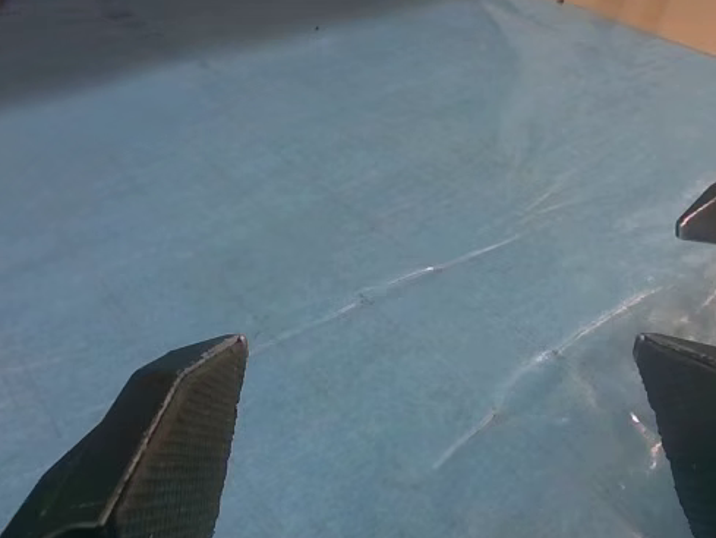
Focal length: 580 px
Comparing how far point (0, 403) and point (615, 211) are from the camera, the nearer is point (0, 403).
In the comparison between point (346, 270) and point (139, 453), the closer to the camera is point (139, 453).
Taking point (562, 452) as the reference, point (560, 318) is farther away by 4 cm.
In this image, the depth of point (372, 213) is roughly 27 cm.
